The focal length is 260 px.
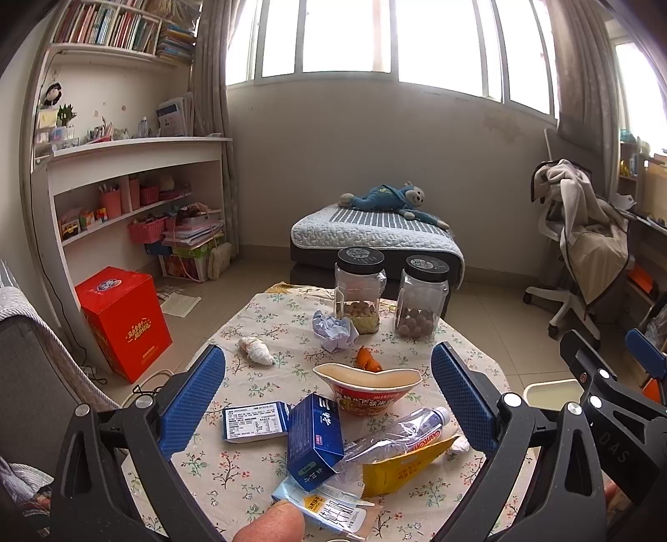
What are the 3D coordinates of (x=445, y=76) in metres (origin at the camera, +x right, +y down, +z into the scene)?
(0.623, -1.073, 0.960)

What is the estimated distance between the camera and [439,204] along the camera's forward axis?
1232 millimetres

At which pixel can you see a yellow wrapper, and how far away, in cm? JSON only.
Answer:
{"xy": [400, 469], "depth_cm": 24.1}

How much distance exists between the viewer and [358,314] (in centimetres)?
51.3

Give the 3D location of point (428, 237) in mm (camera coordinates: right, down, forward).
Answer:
(311, -122, 757)

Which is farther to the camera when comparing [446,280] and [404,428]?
[446,280]

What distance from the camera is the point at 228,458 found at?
0.876 feet

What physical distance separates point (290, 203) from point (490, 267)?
1224mm

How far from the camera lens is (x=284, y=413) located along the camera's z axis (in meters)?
0.335

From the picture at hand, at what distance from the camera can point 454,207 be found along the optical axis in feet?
4.011

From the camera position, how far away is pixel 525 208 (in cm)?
112.0

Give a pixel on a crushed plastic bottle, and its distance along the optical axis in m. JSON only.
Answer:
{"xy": [395, 434], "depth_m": 0.275}

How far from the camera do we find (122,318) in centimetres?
58.5

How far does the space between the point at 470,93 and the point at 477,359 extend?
53.52 inches

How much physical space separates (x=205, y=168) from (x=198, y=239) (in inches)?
17.13

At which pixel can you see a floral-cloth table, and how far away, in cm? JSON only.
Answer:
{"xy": [266, 317], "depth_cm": 57.8}

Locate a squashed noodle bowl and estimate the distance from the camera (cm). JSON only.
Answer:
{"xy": [367, 386], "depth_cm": 31.3}

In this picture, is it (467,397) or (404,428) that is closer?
(467,397)

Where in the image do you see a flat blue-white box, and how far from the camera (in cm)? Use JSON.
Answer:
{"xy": [254, 426], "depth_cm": 30.7}

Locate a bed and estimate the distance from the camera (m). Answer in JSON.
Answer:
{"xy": [374, 237], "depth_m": 0.778}

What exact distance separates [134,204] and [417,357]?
128.4 centimetres

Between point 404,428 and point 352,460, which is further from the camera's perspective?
point 404,428

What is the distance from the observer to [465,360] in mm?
452
